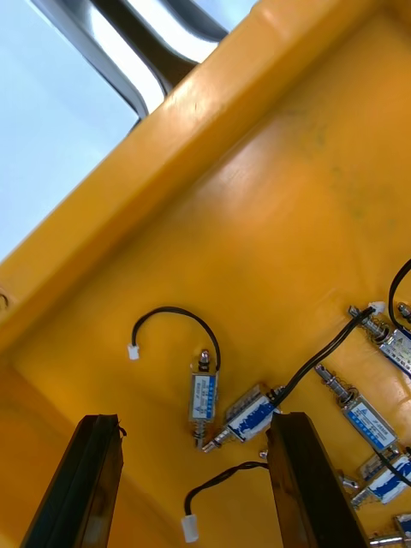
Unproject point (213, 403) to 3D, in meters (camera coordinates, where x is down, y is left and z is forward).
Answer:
(0.073, -0.009, 0.178)

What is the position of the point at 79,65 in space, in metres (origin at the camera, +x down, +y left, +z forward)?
(-0.098, 0.058, 0.163)

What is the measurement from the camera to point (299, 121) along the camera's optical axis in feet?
0.542

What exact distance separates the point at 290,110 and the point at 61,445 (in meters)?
0.215

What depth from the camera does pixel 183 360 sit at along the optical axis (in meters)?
0.189

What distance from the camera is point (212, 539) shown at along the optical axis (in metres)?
0.208

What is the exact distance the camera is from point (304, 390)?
0.620 ft

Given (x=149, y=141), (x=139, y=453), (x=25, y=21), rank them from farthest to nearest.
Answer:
1. (x=139, y=453)
2. (x=25, y=21)
3. (x=149, y=141)

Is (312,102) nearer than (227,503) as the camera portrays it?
Yes

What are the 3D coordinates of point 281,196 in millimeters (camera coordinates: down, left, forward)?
(-35, -43, 171)

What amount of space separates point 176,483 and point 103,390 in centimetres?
7.4

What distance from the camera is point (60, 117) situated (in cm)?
16.7

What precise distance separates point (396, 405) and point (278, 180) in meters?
0.143

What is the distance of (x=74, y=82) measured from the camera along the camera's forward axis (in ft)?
0.538

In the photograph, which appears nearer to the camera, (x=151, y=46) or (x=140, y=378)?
(x=151, y=46)

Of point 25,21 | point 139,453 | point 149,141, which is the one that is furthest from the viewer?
point 139,453

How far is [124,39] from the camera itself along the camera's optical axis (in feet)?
0.528

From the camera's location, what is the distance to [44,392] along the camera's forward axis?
19.7 centimetres

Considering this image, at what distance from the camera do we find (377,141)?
165 mm

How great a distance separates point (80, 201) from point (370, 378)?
17.7 cm

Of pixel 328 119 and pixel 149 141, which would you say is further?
pixel 328 119

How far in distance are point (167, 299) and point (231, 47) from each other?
12.1 cm

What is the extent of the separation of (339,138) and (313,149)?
0.044ft
